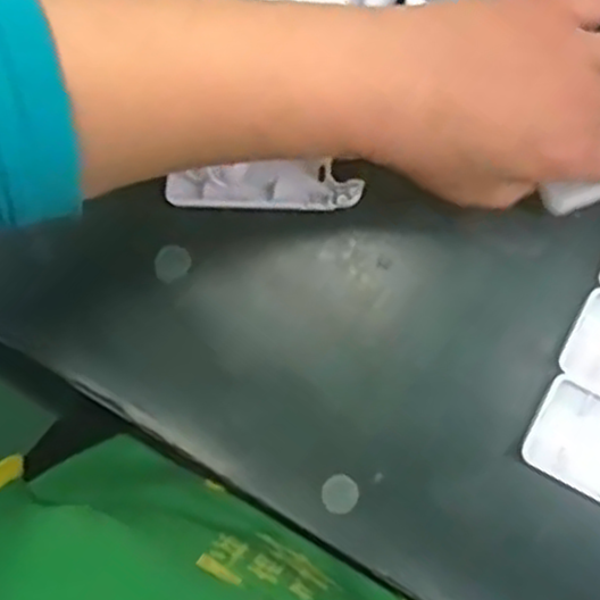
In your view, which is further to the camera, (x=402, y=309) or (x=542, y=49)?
(x=402, y=309)

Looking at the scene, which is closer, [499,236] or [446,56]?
[446,56]

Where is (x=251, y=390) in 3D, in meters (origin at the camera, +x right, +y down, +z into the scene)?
(-0.023, 0.044, 0.426)

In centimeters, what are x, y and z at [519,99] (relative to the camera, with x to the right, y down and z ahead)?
(8.6, -7.9, 31.6)

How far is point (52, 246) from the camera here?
0.439 meters

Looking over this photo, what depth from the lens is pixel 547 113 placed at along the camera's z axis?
319 millimetres

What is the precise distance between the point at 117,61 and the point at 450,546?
0.266 meters

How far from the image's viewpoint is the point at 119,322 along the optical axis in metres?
0.433

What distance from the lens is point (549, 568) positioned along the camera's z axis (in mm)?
398

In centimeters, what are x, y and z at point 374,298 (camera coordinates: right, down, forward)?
(3.8, -0.1, 42.0)

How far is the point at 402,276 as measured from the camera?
418mm

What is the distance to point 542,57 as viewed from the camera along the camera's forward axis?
318 mm

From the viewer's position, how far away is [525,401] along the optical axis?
400 millimetres

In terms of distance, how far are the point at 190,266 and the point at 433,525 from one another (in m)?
0.172

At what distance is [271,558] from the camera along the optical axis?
1.326ft

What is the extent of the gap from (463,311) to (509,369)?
36 mm

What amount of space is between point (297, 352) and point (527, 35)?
19.2cm

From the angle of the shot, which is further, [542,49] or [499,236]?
[499,236]

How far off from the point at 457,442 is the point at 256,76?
0.679ft

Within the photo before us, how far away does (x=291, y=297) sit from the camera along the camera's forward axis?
1.401 feet

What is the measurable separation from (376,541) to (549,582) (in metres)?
0.083
